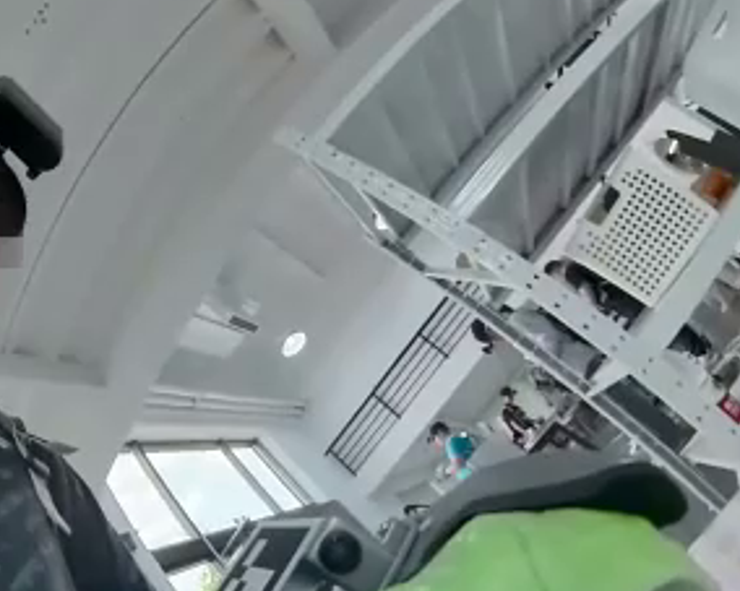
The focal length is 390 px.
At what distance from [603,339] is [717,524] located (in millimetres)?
344

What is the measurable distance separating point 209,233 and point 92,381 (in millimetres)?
934

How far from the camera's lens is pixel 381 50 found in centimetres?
186.5

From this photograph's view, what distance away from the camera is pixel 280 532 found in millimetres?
165

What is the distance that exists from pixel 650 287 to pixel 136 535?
4.269m

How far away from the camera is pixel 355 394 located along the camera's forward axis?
23.138ft

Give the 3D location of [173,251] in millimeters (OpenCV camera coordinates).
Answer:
(-915, -234, 1821)

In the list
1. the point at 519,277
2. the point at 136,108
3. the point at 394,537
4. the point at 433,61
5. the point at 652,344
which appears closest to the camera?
the point at 394,537

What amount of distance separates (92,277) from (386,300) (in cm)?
576.5

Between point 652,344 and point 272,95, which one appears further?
point 272,95

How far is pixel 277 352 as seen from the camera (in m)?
7.137

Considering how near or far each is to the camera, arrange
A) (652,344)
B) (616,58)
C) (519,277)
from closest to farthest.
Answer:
(652,344), (519,277), (616,58)

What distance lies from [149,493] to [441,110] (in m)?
4.910

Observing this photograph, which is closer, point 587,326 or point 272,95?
point 587,326

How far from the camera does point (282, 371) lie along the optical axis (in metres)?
7.476

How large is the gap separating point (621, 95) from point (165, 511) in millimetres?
5294

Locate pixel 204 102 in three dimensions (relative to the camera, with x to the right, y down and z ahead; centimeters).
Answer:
(-73.3, -88.0, 172.6)

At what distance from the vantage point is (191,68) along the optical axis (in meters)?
1.602

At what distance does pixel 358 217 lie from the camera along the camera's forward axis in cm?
130.8

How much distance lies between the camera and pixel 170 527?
375.7 centimetres

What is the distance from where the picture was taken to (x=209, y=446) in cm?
584.8

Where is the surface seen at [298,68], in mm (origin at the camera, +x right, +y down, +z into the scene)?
(-349, -1092, 1869)

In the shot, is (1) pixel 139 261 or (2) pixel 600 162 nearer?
(2) pixel 600 162
